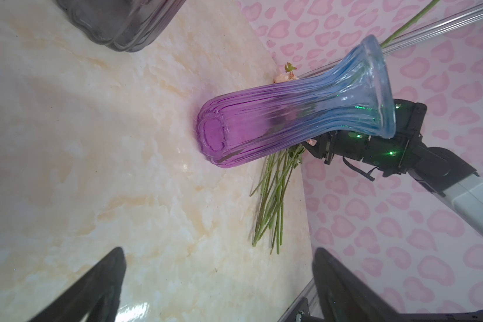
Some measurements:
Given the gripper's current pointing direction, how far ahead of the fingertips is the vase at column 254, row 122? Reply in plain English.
173mm in the pointing direction.

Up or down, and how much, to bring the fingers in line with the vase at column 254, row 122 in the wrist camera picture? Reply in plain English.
Around 3mm up, I think.

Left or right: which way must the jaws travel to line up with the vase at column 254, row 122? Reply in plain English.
Right, that's it.

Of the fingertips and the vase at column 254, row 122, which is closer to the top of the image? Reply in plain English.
The vase at column 254, row 122 is nearer the top of the image than the fingertips.

